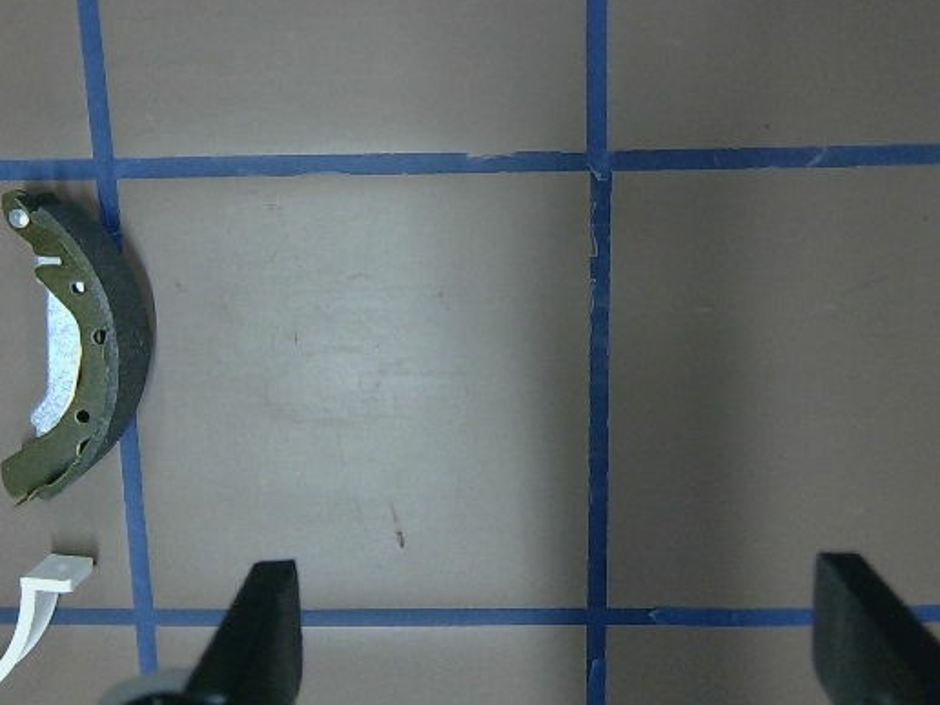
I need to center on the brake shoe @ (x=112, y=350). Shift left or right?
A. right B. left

B.

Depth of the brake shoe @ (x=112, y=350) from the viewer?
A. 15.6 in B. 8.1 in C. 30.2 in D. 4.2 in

A.

